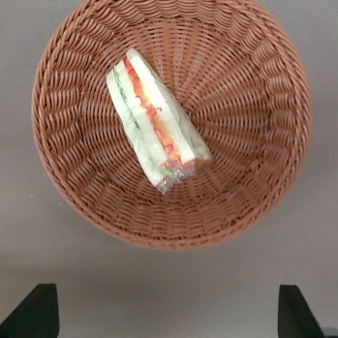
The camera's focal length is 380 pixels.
closer to viewer the round reddish-brown basket at (263, 164) vs the sandwich at (155, 121): The sandwich
distance camera to the point at (234, 282): 20.3 in
camera depth of the point at (122, 90): 15.3 in
the point at (81, 233) camera depth: 20.0 in
the point at (317, 267)/the point at (54, 135) farther from lens: The point at (317, 267)
the point at (269, 171) depth estimate: 16.6 in
the point at (229, 212) distance to camera: 17.3 in
